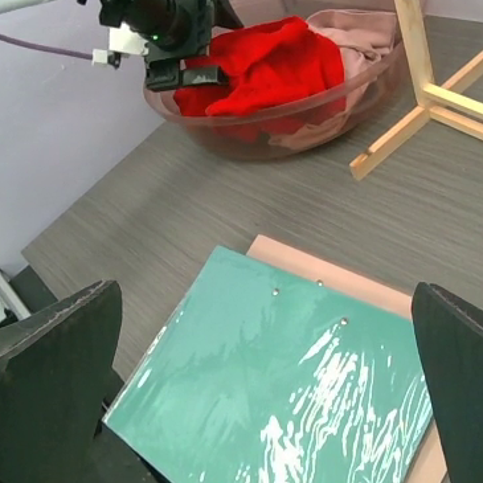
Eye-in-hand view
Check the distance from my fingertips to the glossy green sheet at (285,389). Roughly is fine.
about 37 cm
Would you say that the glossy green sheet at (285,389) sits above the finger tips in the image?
no
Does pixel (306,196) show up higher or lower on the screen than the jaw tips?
higher
